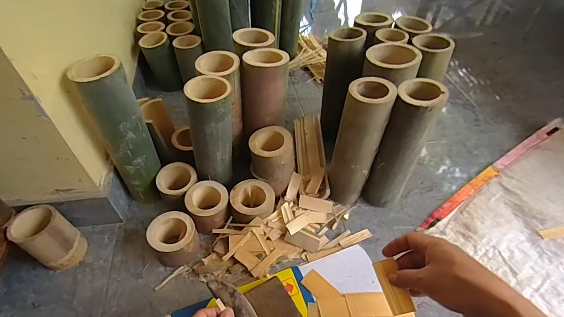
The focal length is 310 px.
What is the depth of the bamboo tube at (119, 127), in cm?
64.6
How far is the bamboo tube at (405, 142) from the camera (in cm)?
63.3
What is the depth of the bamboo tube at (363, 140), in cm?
63.9
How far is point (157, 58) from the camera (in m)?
0.959
